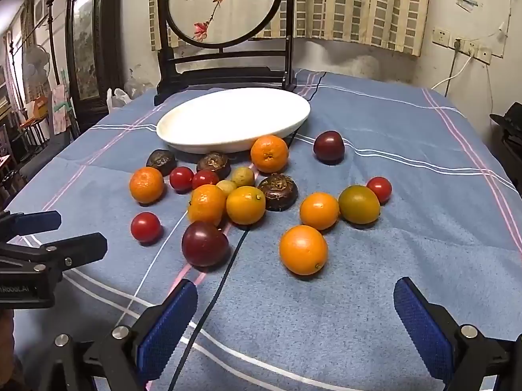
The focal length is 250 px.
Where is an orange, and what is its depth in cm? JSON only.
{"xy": [303, 245], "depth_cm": 18.0}
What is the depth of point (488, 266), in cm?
18.6
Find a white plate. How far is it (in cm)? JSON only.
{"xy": [226, 121], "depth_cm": 40.0}
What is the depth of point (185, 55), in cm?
112.4
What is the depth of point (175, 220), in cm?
23.4
